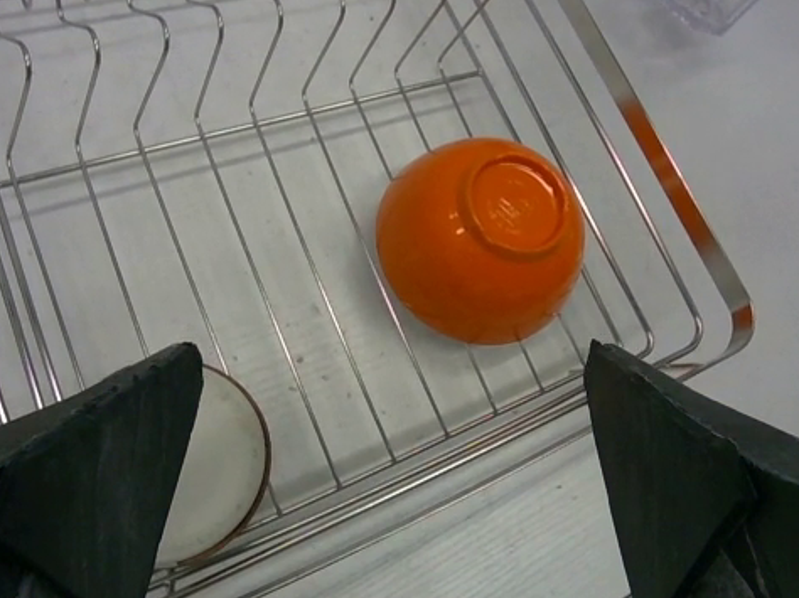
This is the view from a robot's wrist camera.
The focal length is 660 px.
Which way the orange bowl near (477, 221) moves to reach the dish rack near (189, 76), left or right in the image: left.
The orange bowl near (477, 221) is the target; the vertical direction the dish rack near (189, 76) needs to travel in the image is down.
